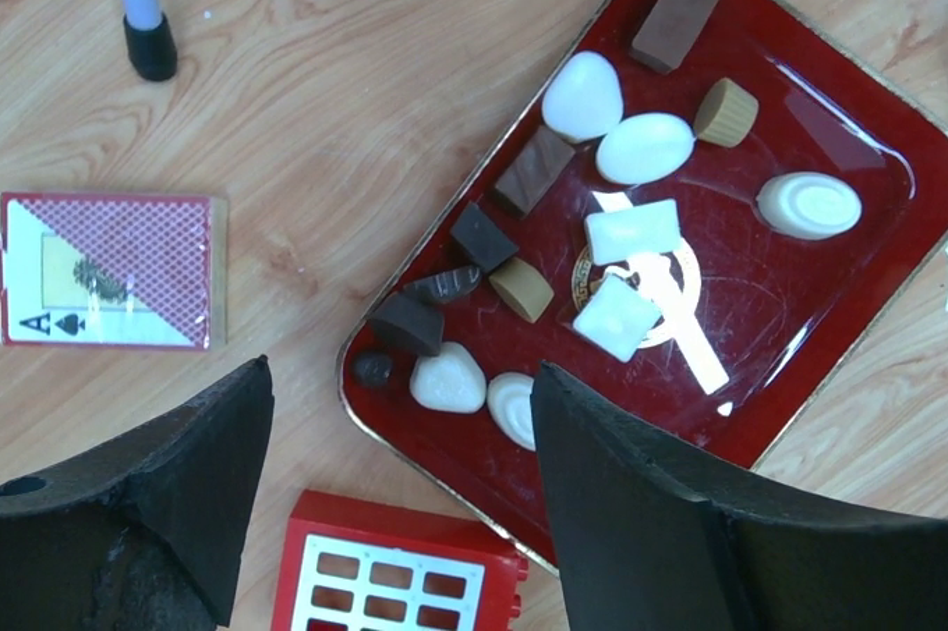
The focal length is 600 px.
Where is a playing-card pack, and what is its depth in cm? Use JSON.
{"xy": [108, 268], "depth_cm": 25.0}
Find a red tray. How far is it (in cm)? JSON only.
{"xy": [795, 318], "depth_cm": 26.1}
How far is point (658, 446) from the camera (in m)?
0.093
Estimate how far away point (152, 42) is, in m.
0.241
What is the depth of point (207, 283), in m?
0.249
